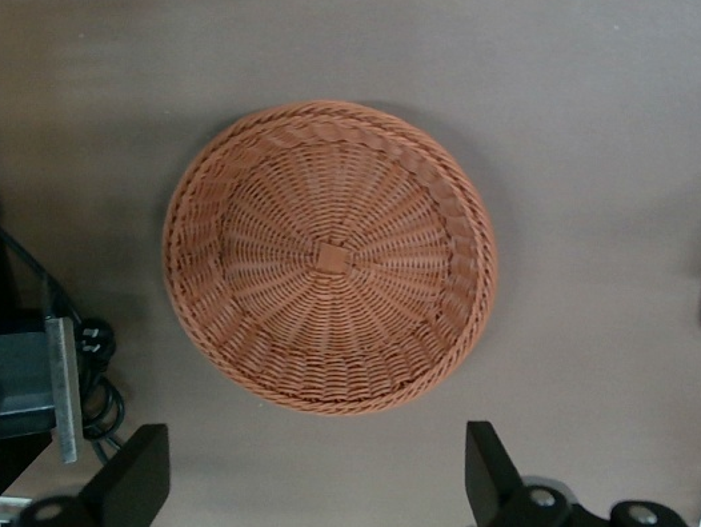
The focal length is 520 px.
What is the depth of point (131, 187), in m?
0.490
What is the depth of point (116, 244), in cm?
50.8
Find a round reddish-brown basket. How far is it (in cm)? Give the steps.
Pixel: (329, 259)
Endpoints: (164, 258), (495, 258)
Size in pixels = 495 - 164 = 331 px
True size ≈ 28.7 cm
Depth = focal length × true size / size in pixels = 520 × 28.7 / 331 = 45.1 cm
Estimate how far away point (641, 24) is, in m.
0.432
